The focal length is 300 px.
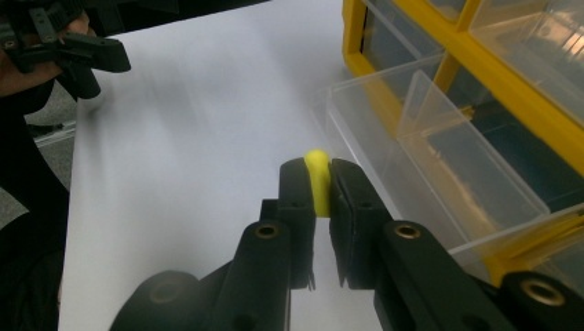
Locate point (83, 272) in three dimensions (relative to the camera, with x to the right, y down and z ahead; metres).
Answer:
(-0.165, 0.085, 0.236)

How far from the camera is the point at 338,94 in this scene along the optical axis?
0.634ft

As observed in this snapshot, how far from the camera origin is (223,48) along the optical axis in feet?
1.272

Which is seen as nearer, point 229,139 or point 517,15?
point 517,15

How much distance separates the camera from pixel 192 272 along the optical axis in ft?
0.761

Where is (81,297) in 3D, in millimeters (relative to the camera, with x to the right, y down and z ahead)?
(-159, 100, 225)

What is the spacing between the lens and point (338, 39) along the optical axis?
38.5 cm

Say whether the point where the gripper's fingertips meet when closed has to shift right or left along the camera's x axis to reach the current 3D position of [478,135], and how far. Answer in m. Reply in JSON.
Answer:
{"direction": "right", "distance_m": 0.098}

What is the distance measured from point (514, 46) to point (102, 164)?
34.2cm

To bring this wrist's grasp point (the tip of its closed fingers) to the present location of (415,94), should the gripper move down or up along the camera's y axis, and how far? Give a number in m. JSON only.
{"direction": "up", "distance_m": 0.056}

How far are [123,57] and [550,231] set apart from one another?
0.292 m

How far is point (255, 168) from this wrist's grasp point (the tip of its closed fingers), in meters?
0.175

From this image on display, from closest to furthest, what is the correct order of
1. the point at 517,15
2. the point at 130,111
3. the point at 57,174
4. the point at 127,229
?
the point at 517,15
the point at 127,229
the point at 130,111
the point at 57,174

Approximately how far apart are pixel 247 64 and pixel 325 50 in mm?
99

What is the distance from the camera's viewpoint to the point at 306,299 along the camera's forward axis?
0.709 ft

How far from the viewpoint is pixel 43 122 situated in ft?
4.121

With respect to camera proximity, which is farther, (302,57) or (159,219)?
(302,57)

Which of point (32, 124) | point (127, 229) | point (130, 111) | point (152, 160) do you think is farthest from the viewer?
point (32, 124)

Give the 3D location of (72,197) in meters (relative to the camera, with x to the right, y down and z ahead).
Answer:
(-0.203, 0.031, 0.275)

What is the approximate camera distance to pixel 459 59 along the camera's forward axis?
18.9 centimetres

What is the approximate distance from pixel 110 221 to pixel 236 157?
0.122 metres

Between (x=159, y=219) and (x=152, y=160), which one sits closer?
(x=159, y=219)

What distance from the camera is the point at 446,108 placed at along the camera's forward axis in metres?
0.185

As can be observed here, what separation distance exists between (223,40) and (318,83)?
153 mm

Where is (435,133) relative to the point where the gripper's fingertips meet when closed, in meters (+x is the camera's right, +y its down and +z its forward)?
(0.090, -0.028, 0.093)

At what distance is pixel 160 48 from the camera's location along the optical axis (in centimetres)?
39.7
